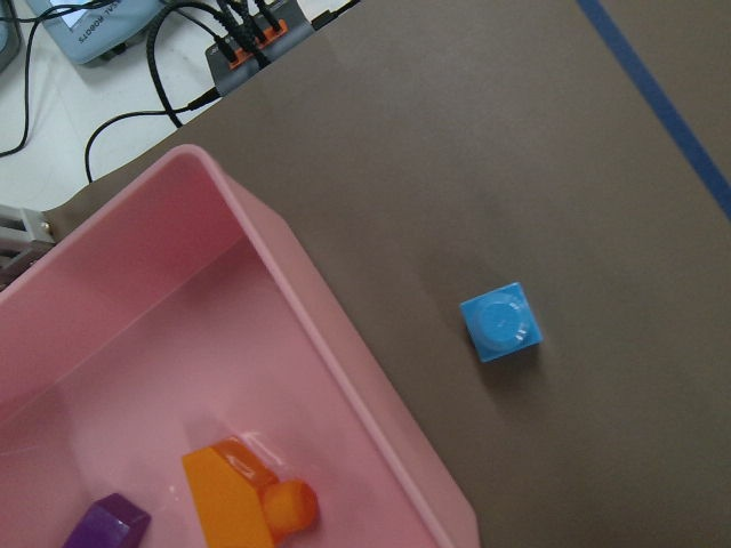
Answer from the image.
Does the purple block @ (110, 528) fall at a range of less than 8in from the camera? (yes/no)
No

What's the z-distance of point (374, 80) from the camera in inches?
13.0in

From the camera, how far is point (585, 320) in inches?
11.3in

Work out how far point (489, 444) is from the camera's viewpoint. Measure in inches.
11.5in

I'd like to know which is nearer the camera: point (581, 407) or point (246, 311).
Point (581, 407)

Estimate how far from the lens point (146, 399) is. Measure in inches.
13.6in

